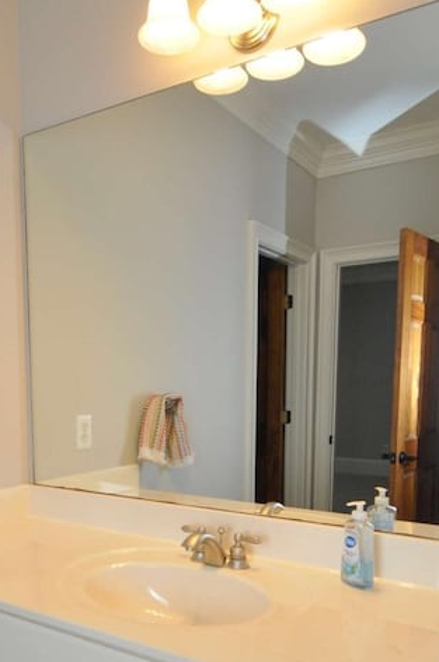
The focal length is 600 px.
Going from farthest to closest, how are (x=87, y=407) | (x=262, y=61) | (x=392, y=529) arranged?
(x=87, y=407)
(x=262, y=61)
(x=392, y=529)

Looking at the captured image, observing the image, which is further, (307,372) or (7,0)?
(7,0)

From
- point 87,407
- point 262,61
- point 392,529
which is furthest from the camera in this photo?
point 87,407

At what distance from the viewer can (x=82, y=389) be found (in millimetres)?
1727

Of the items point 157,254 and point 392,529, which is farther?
point 157,254

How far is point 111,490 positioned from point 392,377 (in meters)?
0.83

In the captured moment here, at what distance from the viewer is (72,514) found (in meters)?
1.66

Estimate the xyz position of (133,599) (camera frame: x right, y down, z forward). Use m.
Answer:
(-0.20, 0.62, 1.29)

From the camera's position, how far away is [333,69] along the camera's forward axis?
1.37m

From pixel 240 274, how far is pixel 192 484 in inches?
21.6

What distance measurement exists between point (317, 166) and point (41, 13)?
0.96 metres

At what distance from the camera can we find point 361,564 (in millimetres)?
1165

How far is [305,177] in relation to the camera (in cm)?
142

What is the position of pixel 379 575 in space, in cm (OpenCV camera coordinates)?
(34, 52, 121)

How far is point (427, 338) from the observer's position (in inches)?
48.6

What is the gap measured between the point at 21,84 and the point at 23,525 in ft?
4.19

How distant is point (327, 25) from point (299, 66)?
0.09 m

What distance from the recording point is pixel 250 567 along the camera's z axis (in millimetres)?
1285

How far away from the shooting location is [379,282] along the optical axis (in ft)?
4.31

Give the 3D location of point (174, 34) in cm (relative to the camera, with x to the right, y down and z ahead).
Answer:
(-11, -65, 147)

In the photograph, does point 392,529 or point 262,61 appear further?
point 262,61

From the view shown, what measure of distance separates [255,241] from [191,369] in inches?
14.3

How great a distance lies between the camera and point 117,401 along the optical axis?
5.48 feet
